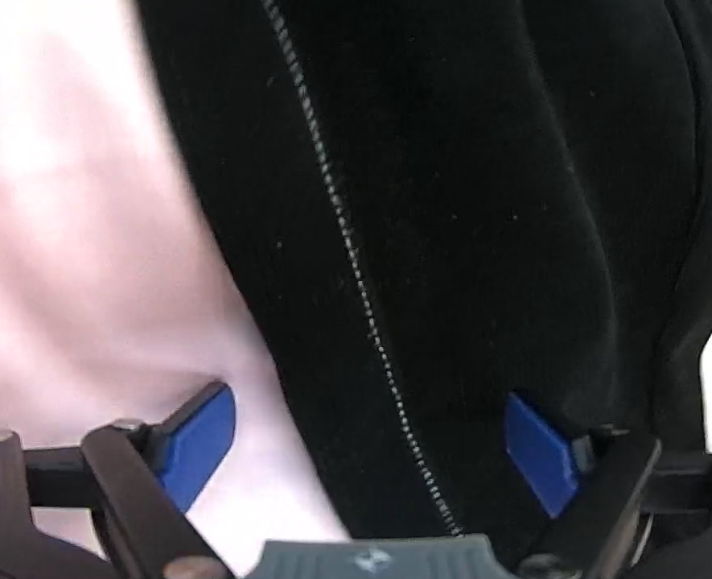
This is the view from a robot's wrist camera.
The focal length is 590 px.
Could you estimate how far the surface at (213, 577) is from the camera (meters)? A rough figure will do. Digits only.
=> 0.06
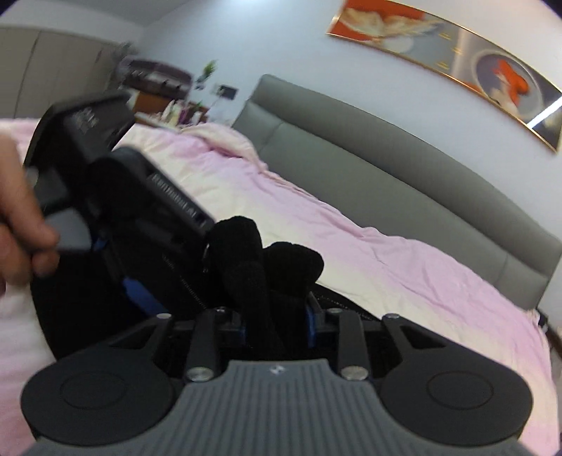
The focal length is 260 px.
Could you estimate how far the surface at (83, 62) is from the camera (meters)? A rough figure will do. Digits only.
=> 1.82
